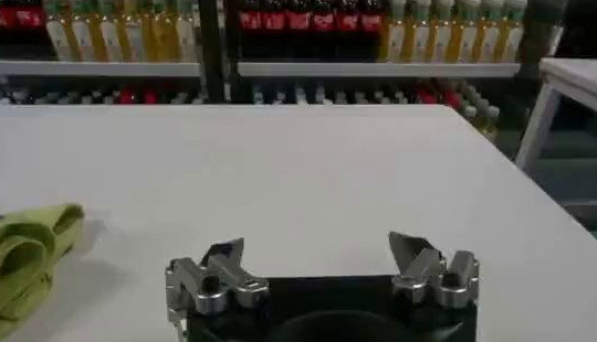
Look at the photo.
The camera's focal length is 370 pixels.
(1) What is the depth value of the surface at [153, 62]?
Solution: roughly 109.3 centimetres
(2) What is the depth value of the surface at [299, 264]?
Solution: roughly 32.8 centimetres
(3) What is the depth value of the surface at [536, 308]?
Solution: roughly 28.7 centimetres
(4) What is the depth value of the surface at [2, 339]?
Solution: roughly 26.1 centimetres
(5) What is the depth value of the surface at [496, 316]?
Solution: roughly 28.1 centimetres
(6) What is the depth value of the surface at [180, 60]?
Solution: roughly 110.1 centimetres
